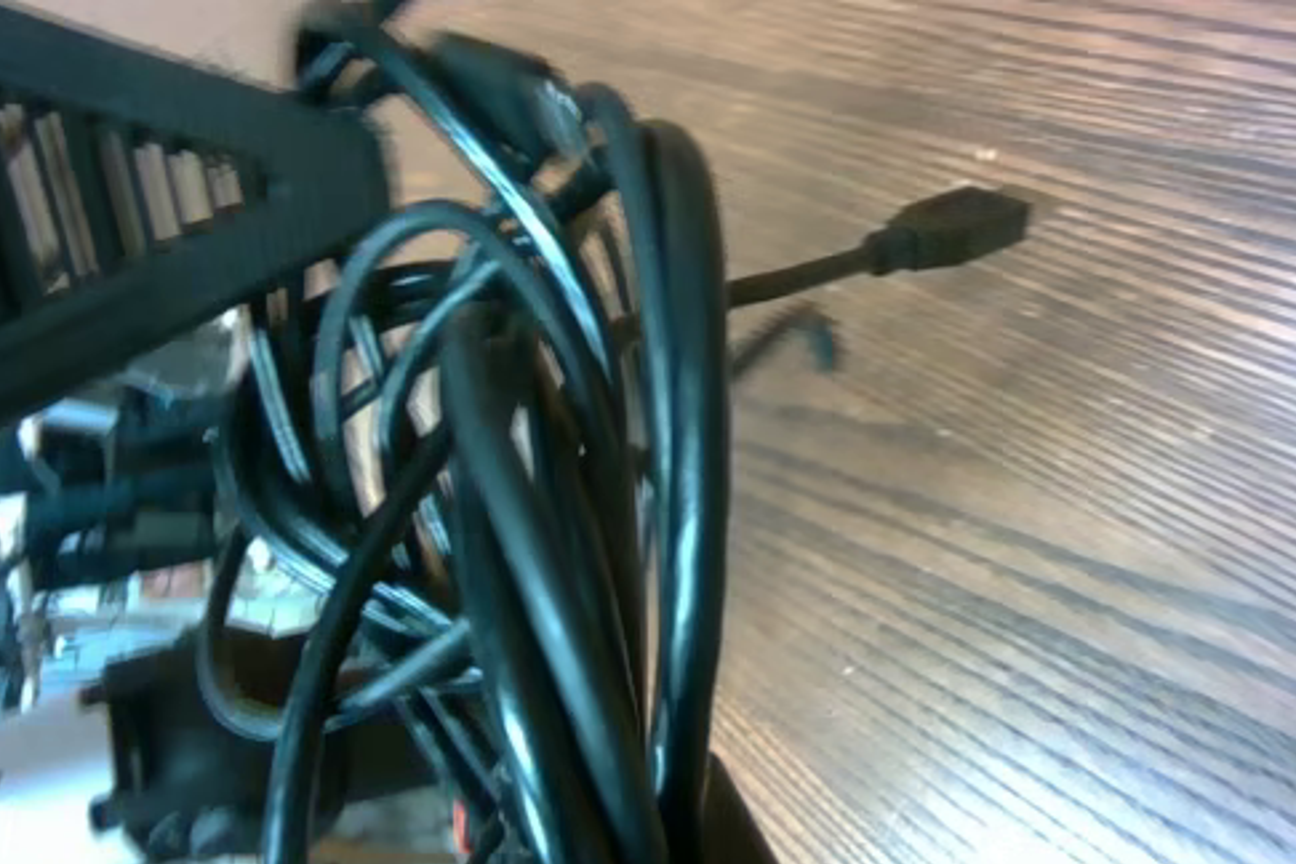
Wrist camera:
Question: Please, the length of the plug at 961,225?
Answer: I make the plug at 961,225 about 47 mm.

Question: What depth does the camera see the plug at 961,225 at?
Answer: I'd estimate 245 mm.

